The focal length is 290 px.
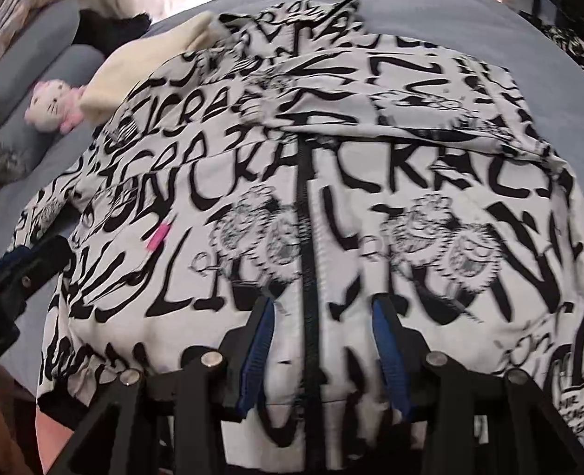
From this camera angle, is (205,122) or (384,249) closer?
(384,249)

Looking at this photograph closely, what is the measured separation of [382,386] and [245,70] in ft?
1.665

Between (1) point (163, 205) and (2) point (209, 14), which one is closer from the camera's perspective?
(1) point (163, 205)

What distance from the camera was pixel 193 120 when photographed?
401mm

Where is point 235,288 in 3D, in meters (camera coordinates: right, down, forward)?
(-0.041, 0.036, 0.200)

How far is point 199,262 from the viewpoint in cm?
23.4

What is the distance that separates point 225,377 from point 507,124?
359 millimetres

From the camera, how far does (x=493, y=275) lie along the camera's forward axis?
0.162 metres

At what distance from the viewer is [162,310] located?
20.9 cm

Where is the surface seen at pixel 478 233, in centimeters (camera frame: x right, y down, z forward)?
(14.7, -0.2, 18.9)

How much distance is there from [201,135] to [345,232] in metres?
0.266

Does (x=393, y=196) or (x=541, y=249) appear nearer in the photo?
(x=541, y=249)

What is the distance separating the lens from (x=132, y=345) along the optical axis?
188 millimetres

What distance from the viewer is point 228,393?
0.224 feet

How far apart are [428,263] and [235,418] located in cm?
16.8

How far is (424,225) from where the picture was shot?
0.212 m

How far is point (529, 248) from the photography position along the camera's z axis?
0.540ft

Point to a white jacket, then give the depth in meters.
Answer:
[322,171], 0.251 meters
